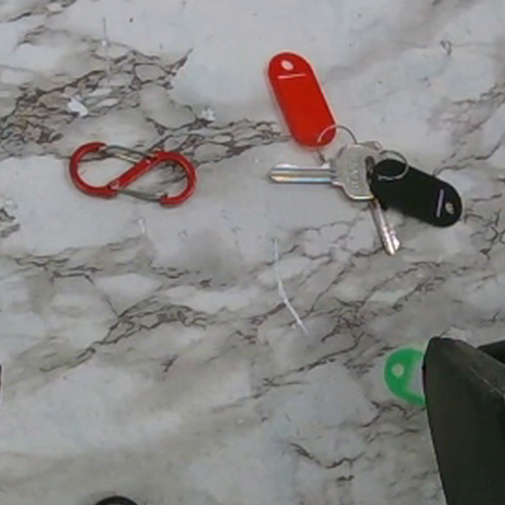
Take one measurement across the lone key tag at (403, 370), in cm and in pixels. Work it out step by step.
Physical span ≈ 2.3 cm
Edges: (403, 348), (405, 402)
Span in pixels = √((405 - 403)² + (402 - 348)²) = 54 px
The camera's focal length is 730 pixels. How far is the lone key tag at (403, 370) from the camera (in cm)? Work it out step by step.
Depth = focal length × physical span / span in pixels = 730 × 2.3 / 54 = 31.1 cm
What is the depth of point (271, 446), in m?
0.289
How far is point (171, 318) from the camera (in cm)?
29.1
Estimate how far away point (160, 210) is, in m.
0.301
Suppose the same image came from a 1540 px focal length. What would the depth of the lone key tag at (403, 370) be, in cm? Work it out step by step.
Depth = focal length × physical span / span in pixels = 1540 × 2.3 / 54 = 65.6 cm
